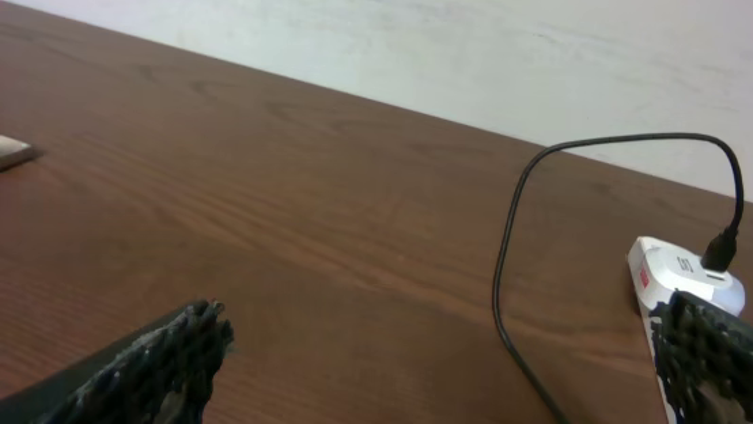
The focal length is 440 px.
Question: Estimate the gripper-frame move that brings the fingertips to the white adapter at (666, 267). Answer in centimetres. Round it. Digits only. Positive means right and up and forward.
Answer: (17, -13, 20)

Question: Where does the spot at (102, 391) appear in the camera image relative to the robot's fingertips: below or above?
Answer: below

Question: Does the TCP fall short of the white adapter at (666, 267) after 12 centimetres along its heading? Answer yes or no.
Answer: yes

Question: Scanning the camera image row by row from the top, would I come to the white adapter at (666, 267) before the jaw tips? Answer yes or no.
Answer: yes

